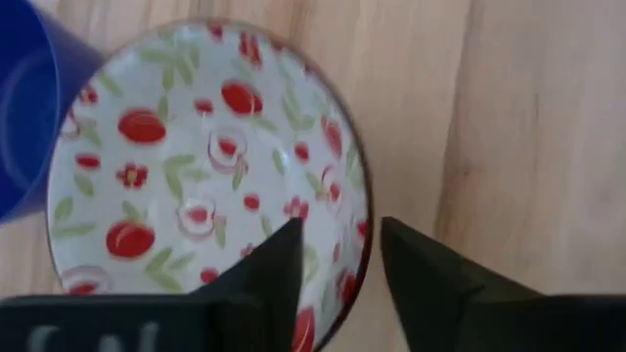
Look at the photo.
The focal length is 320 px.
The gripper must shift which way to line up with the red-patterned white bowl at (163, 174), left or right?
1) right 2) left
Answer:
2)
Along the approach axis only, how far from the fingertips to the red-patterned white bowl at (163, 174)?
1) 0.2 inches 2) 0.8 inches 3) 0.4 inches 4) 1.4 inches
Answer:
4)
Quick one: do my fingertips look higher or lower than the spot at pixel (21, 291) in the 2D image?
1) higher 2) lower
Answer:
1)
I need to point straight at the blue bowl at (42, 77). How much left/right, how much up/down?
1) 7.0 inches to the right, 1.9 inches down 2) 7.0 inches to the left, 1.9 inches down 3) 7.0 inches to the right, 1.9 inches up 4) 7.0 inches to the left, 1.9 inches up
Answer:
4)
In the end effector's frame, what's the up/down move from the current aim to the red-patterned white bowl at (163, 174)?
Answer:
0.4 inches up.
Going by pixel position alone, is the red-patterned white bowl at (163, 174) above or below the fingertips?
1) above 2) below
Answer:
1)
